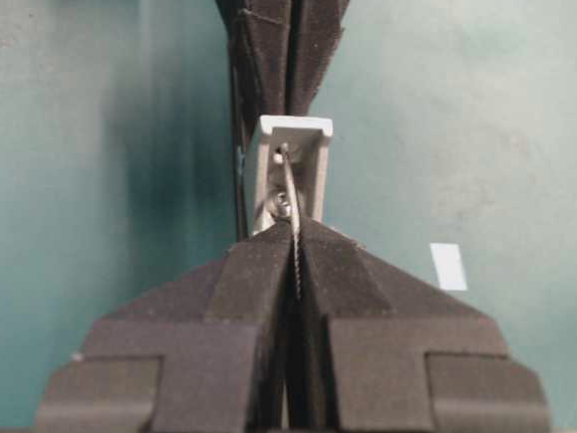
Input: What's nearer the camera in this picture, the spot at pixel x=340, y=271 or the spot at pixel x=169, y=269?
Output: The spot at pixel x=340, y=271
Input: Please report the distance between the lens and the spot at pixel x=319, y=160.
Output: 16.8 cm
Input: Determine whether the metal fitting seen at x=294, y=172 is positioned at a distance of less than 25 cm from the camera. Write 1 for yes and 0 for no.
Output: 1
